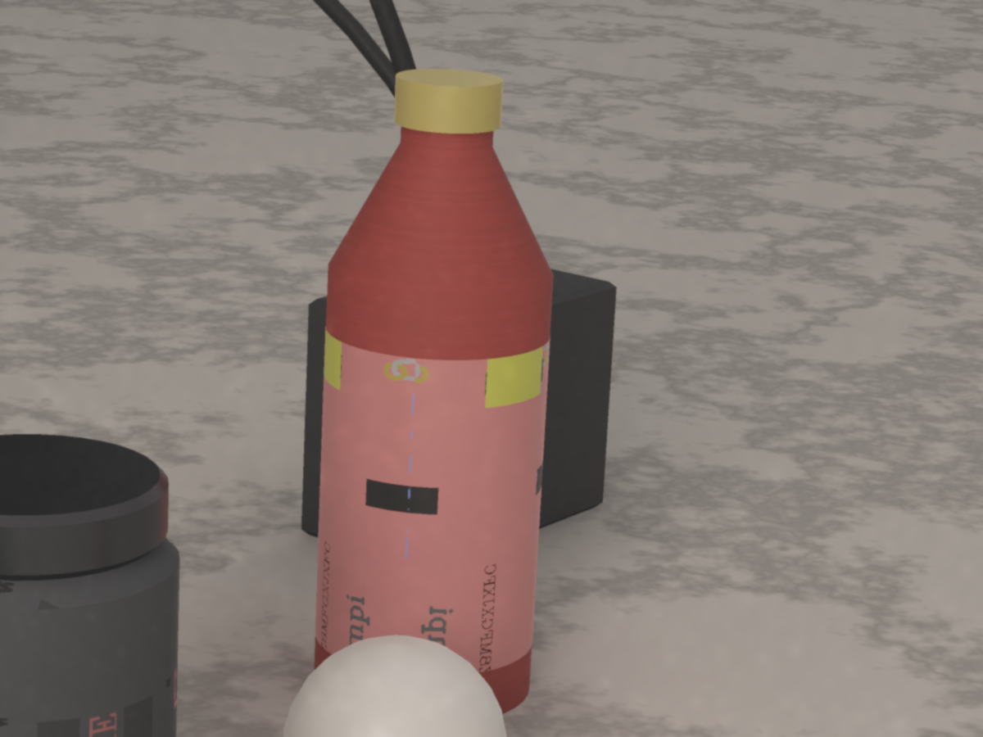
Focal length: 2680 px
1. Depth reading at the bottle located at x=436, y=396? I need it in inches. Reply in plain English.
Measured from the camera, the bottle located at x=436, y=396 is 29.1 inches away.
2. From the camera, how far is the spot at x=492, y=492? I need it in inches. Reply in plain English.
Seen from the camera, the spot at x=492, y=492 lies at a depth of 29.6 inches.
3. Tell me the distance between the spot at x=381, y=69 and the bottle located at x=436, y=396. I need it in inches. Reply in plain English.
The Euclidean distance from the spot at x=381, y=69 to the bottle located at x=436, y=396 measures 8.4 inches.
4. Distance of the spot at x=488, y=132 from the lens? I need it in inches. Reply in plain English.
From the lens, the spot at x=488, y=132 is about 29.4 inches away.
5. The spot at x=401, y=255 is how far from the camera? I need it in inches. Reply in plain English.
Looking through the camera, the spot at x=401, y=255 is about 29.0 inches away.
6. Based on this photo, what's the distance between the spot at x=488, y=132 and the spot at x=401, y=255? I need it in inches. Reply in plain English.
As the crow flies, the spot at x=488, y=132 to the spot at x=401, y=255 is 1.7 inches.
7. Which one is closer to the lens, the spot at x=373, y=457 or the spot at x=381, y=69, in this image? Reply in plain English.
Of the spot at x=373, y=457 and the spot at x=381, y=69, the camera is closer to the spot at x=373, y=457.
